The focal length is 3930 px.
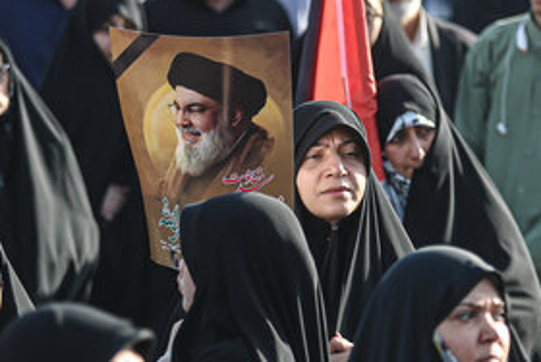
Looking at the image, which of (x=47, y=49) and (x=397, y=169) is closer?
(x=397, y=169)

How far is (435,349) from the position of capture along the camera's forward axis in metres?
8.65

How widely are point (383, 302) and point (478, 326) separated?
0.23 meters

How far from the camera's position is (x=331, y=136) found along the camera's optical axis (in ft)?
39.5

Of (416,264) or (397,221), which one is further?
(397,221)

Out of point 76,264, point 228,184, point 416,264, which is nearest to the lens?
point 416,264

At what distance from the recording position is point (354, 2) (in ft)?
45.2

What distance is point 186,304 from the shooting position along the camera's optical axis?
10.4 m

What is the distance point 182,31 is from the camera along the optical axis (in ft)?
56.4

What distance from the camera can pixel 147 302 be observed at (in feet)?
50.6

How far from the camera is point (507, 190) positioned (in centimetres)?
1513

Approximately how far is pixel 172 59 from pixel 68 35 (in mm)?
3868

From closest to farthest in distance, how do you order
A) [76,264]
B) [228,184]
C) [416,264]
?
[416,264]
[228,184]
[76,264]

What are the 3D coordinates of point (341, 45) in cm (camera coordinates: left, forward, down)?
(-24, 1364, -47)

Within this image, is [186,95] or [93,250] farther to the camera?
[93,250]

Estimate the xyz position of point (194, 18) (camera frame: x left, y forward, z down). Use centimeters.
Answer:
(33, 1718, -71)

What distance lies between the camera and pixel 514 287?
12358 millimetres

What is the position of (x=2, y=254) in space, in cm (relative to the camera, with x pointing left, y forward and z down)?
(79, 1157, 22)

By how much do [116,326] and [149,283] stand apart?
8.12m

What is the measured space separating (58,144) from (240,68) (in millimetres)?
3042

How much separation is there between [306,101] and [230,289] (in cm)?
381

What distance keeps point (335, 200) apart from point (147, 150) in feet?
2.89

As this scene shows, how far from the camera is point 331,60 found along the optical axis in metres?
13.6
